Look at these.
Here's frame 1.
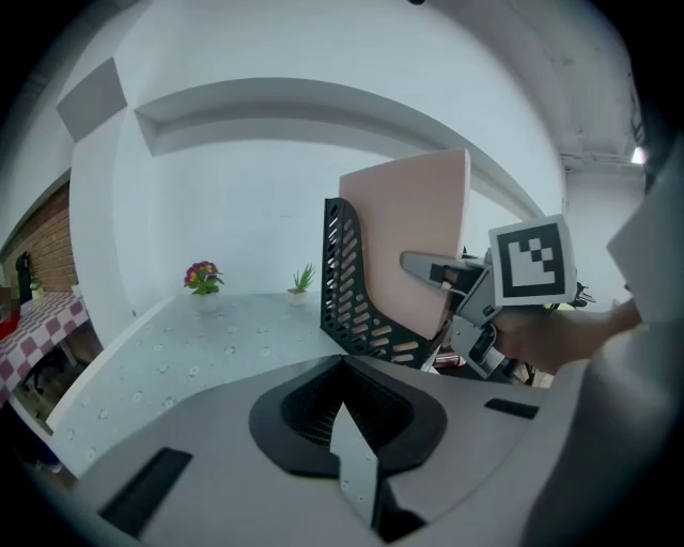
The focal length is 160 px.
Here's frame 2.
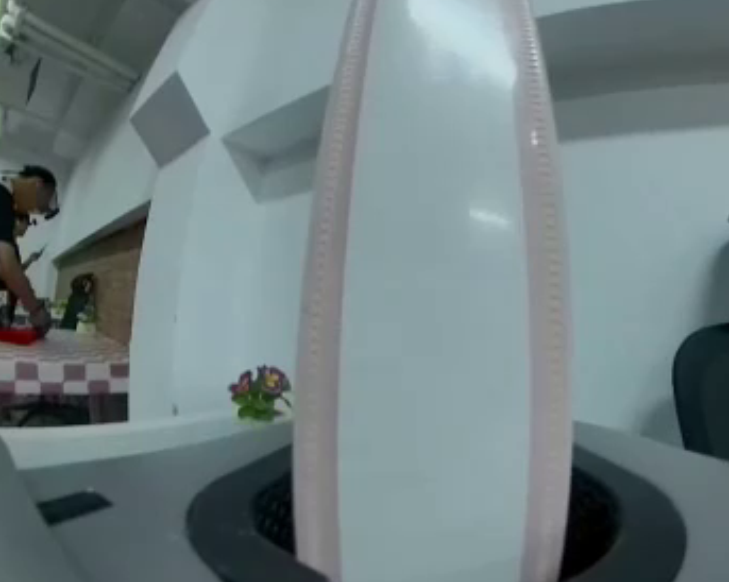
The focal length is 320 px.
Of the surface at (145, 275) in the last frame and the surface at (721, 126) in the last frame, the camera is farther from the surface at (145, 275) in the last frame.
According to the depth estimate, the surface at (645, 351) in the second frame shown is 35.9 cm from the camera.
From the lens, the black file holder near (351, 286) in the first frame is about 30.3 cm away.
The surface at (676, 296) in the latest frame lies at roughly 33.4 cm from the camera.
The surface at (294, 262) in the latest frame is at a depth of 80.9 cm.
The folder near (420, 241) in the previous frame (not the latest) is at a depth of 19.7 cm.
